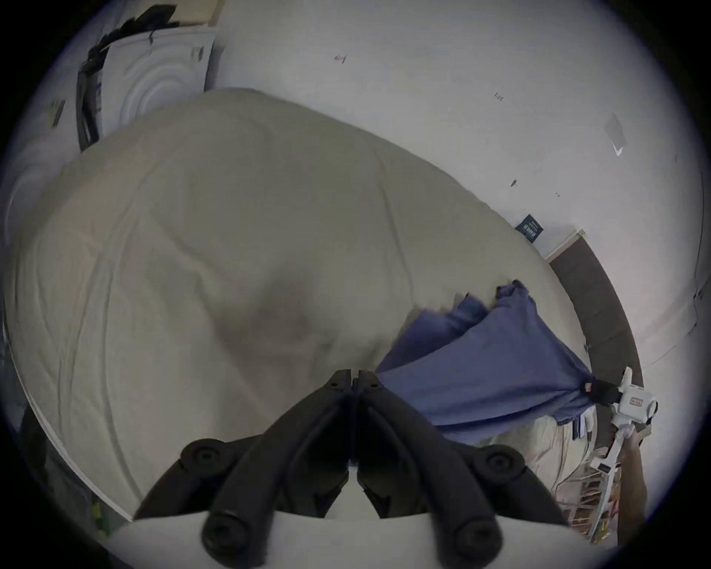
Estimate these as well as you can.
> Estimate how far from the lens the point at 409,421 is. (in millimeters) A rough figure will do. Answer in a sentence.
The range from the camera to the point at 409,421 is 65 millimetres.
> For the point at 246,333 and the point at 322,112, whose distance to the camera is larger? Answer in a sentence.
Of the point at 246,333 and the point at 322,112, the one farther from the camera is the point at 322,112.
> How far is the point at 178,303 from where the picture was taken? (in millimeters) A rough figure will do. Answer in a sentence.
In this image, the depth of the point at 178,303 is roughly 150 millimetres.
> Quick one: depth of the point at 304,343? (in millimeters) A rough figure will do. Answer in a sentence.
The distance from the camera to the point at 304,343 is 185 millimetres.
